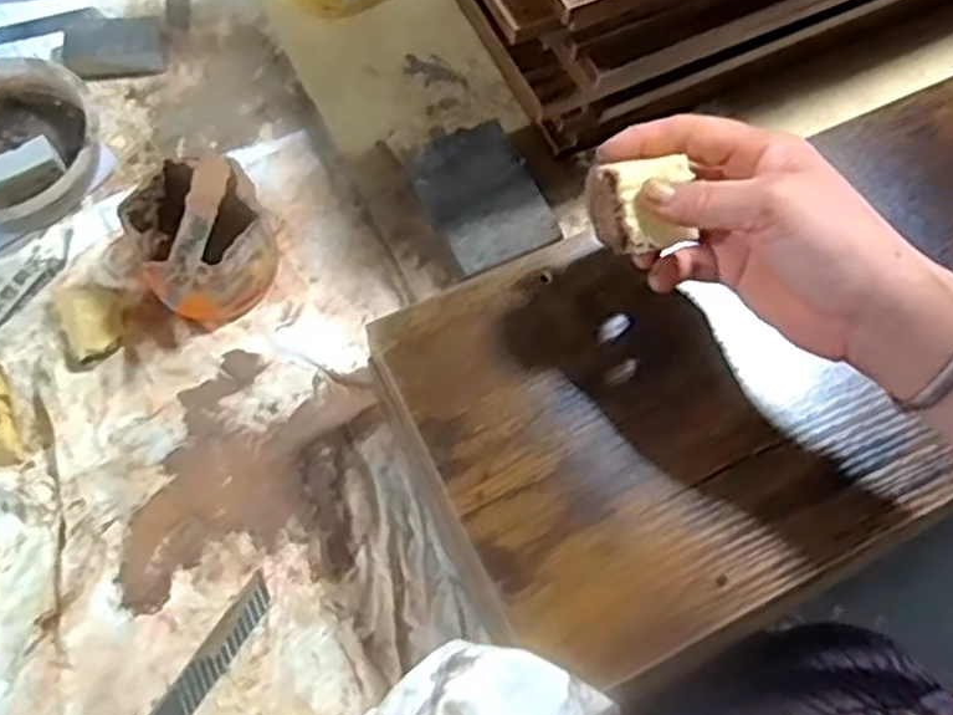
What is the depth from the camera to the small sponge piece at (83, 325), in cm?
52.1
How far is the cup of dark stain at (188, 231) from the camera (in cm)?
52.3
